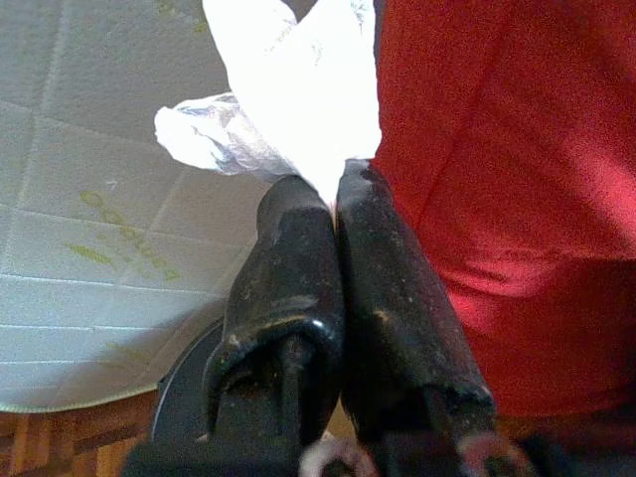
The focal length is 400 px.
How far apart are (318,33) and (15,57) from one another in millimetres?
234

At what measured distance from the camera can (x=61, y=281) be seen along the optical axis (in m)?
0.394

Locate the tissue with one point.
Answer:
[289,98]

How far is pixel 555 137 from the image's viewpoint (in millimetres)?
141

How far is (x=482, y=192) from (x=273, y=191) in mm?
141

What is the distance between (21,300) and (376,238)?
0.466 m

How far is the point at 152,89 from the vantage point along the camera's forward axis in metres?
0.263

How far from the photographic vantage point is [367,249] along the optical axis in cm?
6.0

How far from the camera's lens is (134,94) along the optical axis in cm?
26.2

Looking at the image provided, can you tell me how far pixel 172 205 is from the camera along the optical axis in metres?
0.351

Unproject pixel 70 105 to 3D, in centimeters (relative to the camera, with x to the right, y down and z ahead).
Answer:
(-16.0, -8.2, 25.7)

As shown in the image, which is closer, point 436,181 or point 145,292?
point 436,181

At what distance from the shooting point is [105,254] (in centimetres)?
38.0

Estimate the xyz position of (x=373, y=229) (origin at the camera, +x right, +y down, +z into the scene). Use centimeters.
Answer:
(0.9, -0.1, 6.4)

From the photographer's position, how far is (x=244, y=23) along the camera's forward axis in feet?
0.266

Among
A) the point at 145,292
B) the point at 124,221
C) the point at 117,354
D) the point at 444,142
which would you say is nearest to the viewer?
the point at 444,142

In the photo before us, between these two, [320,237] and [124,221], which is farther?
[124,221]
